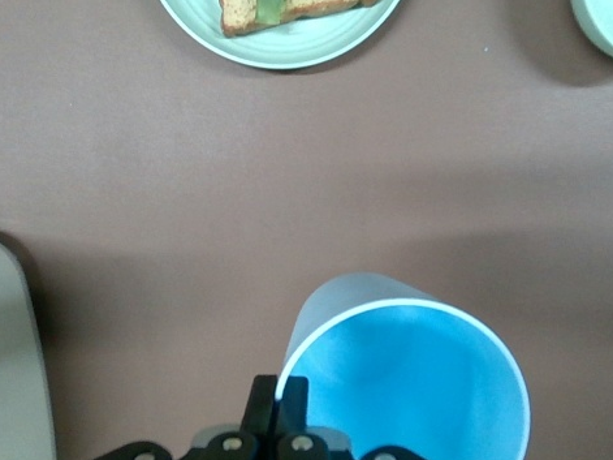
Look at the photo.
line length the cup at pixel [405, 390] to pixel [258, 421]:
0.104 m
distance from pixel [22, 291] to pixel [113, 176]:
0.114 m
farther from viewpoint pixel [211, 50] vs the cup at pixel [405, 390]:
pixel [211, 50]
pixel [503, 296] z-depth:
0.412 m
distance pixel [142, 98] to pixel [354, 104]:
0.165 m
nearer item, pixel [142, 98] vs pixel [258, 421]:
pixel [258, 421]
